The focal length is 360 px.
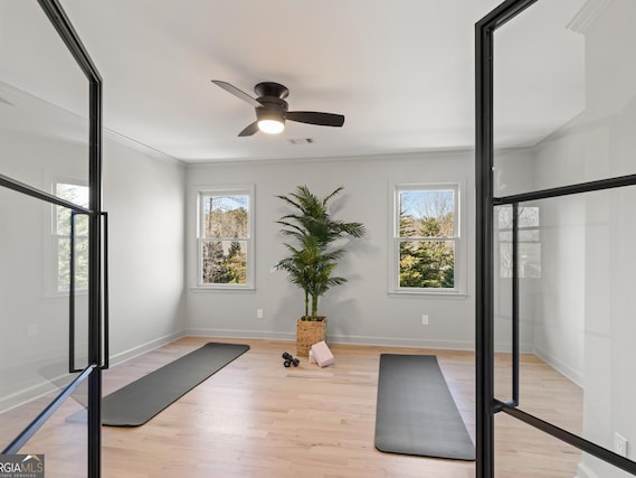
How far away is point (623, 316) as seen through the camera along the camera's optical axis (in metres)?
0.87

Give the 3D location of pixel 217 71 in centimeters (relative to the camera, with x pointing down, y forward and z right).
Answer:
(-119, 257, -71)

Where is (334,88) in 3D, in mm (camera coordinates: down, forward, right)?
(-1190, 2841, 137)

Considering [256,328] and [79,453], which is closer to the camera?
[79,453]

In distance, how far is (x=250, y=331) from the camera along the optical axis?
530 cm

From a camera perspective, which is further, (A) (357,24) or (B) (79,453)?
(A) (357,24)

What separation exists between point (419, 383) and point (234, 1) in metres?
3.41

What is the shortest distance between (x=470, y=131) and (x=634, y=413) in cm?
345

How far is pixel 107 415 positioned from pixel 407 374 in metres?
2.73

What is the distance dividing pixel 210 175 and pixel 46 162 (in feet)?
14.0

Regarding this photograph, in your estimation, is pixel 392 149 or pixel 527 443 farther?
pixel 392 149

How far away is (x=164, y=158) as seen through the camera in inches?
196

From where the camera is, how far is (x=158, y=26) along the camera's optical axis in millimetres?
2064

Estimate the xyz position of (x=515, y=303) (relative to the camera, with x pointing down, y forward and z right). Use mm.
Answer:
(202, 1091, 616)

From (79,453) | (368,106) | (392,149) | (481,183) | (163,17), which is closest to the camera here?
(481,183)

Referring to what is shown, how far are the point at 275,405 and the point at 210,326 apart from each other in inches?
107

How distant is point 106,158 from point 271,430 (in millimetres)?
3261

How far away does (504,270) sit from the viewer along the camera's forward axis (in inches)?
43.5

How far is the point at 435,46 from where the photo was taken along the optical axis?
2.19 meters

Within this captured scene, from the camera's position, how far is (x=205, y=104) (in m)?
3.20

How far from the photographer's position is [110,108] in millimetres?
3298

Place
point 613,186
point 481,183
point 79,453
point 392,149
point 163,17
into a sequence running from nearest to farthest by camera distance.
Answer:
1. point 613,186
2. point 481,183
3. point 79,453
4. point 163,17
5. point 392,149

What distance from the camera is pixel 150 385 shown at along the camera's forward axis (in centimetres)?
348
